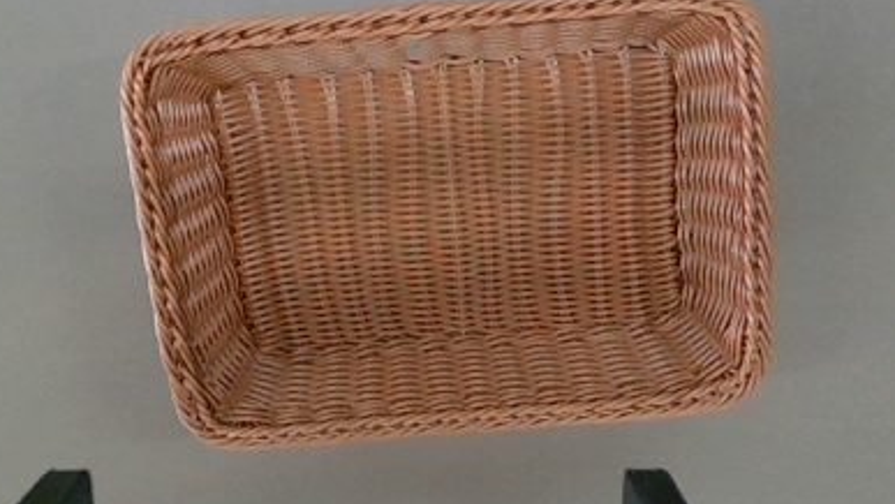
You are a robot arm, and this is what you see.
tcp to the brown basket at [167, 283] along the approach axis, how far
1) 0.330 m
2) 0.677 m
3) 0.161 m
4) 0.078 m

1) 0.330 m

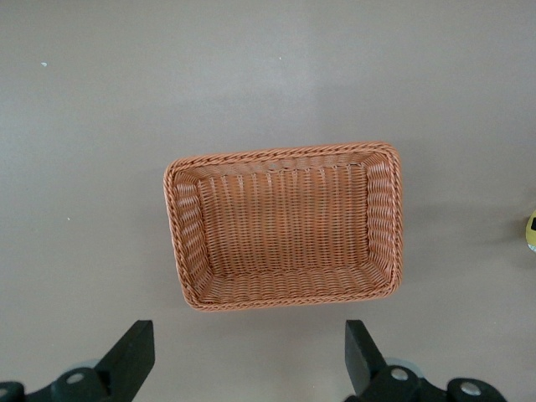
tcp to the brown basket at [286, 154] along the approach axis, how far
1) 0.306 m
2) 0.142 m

1) 0.306 m

